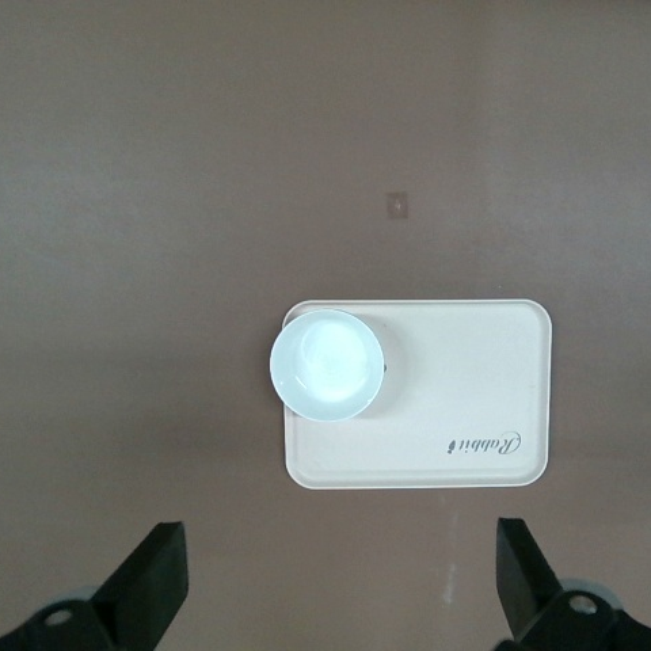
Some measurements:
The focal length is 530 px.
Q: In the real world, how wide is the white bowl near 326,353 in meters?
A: 0.119 m
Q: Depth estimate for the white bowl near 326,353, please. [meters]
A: 0.586 m
